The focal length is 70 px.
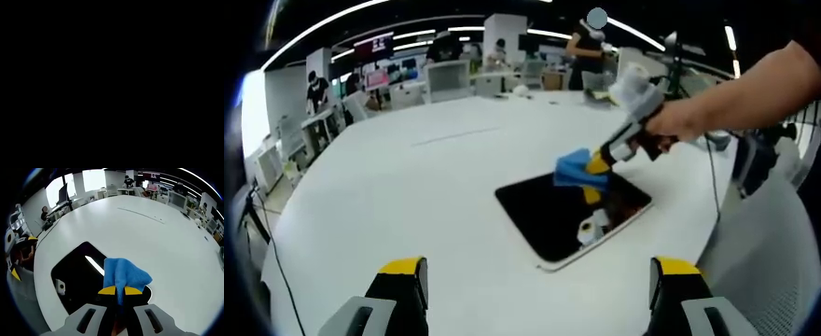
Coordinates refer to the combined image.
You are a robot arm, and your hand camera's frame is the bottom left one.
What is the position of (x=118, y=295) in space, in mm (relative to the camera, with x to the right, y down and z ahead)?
(3, 58, 90)

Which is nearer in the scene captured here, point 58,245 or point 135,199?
point 58,245

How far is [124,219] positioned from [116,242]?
0.487ft

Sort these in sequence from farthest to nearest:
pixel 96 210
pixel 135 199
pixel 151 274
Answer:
pixel 135 199
pixel 96 210
pixel 151 274

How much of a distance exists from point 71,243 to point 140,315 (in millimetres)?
266

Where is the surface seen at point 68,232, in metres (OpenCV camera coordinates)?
(-0.218, -0.097, 0.275)

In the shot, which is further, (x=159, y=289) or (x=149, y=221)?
(x=149, y=221)

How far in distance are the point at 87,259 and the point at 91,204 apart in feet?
2.034

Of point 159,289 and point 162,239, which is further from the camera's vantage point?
point 162,239

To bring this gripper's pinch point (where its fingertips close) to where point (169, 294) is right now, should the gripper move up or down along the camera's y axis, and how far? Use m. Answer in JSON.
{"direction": "down", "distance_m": 0.030}

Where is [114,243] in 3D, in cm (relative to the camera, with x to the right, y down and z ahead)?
(-0.8, -2.9, 20.7)

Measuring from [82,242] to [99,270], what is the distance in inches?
4.61

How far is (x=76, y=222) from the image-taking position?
33.3 centimetres

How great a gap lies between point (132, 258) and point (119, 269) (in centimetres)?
6.0

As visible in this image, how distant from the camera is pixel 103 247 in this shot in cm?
20.0

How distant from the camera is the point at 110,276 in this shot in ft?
0.417

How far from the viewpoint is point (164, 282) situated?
126 millimetres

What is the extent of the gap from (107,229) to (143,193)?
6.307 feet

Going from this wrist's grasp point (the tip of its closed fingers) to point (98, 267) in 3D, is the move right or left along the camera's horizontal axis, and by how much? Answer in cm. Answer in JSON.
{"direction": "left", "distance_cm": 5.1}

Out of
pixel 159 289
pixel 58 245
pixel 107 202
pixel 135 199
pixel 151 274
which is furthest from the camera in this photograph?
pixel 135 199

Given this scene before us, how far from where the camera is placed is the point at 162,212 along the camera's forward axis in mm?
369

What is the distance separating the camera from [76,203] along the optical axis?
152.1cm

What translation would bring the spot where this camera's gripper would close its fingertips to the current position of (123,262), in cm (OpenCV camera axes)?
(0.0, -4.0, 0.7)

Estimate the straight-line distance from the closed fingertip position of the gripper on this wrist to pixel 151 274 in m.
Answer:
0.065

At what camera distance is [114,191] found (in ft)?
8.338

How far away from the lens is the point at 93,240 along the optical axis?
22.0 cm

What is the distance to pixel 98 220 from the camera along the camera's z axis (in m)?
0.305
